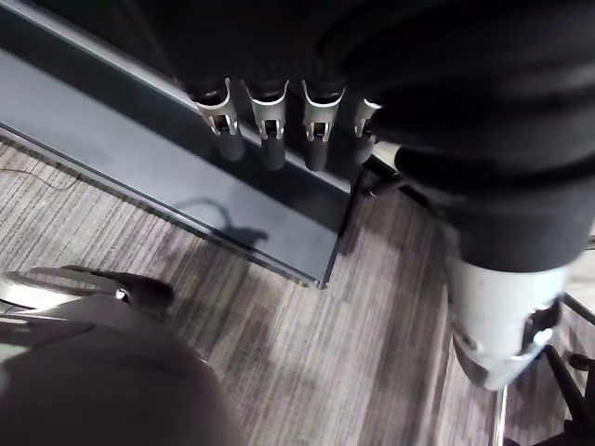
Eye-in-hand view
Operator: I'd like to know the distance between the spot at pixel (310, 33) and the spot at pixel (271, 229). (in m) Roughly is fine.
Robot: 0.46 m
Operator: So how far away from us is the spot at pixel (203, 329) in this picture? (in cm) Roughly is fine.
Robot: 57 cm
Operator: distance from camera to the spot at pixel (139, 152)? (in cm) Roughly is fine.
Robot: 46 cm
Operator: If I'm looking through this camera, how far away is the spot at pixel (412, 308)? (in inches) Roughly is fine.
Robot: 31 in
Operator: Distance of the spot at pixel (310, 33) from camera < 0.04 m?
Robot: No
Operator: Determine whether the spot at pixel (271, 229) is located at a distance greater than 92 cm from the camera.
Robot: No
